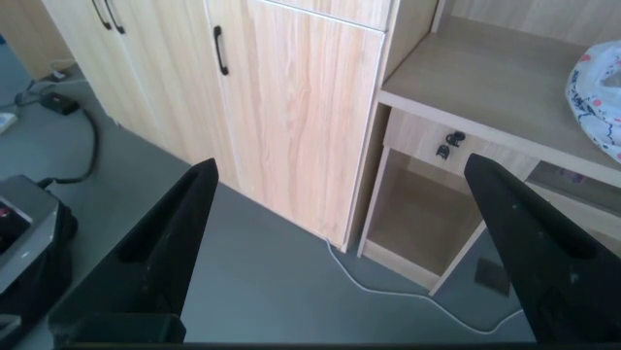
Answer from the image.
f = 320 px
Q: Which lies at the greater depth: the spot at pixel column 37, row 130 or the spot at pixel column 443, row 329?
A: spot at pixel column 37, row 130
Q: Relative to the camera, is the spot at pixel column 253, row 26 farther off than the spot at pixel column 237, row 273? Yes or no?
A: no
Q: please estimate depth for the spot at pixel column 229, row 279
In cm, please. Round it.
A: 103
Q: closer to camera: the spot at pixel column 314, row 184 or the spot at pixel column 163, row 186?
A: spot at pixel column 314, row 184
